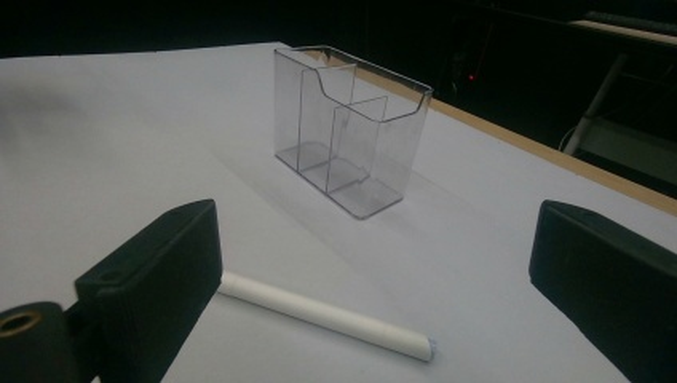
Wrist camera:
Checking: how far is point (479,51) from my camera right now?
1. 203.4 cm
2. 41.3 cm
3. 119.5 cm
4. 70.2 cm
1. 203.4 cm
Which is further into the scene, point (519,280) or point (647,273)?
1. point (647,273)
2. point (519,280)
2. point (519,280)
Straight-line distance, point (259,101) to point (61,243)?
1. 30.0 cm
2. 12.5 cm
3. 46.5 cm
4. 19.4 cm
1. 30.0 cm
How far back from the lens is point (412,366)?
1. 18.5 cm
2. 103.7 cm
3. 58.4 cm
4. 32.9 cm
1. 18.5 cm
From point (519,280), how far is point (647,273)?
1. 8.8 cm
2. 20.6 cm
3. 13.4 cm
2. 20.6 cm
